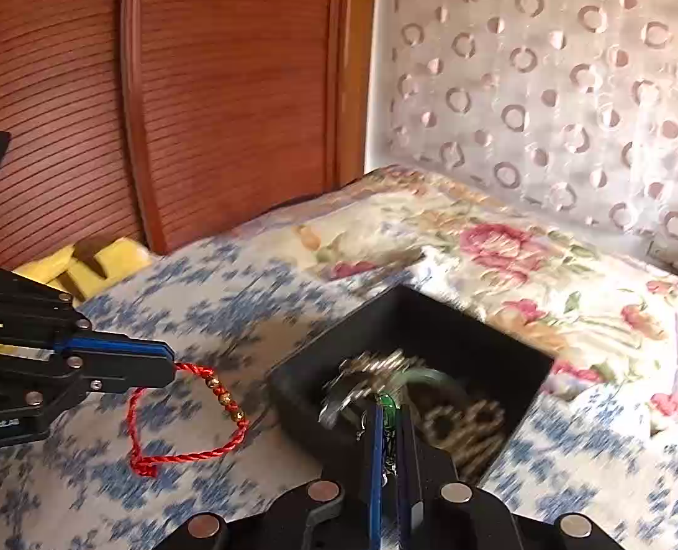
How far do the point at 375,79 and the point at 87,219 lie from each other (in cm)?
186.6

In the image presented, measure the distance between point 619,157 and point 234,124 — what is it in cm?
166.6

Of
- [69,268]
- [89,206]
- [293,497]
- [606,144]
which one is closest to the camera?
[293,497]

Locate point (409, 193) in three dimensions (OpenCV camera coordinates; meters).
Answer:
(0.233, -0.282, 1.268)

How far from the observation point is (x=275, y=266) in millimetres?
410

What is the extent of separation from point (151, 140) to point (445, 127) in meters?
1.63

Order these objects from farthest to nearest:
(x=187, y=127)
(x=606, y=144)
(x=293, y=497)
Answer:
(x=606, y=144)
(x=187, y=127)
(x=293, y=497)

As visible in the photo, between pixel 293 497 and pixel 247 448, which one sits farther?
pixel 247 448

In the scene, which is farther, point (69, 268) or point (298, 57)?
point (298, 57)

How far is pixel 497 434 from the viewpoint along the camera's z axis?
199 millimetres

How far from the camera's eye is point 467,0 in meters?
1.53

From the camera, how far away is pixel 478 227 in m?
1.14

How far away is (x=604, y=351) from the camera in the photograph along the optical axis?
2.150 ft

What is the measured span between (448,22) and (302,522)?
2210 millimetres

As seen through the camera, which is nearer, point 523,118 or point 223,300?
point 223,300

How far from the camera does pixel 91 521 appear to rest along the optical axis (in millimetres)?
172

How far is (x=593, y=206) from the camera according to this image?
159.5 cm

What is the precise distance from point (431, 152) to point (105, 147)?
5.793ft

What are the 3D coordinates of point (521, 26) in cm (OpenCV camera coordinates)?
(82.8, -127.2, 143.9)

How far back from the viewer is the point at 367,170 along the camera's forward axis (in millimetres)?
2432

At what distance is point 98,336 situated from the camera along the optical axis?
0.15 meters

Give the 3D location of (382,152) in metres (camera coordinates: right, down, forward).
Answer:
(0.253, -0.771, 2.309)

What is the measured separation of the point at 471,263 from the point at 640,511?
2.741 ft
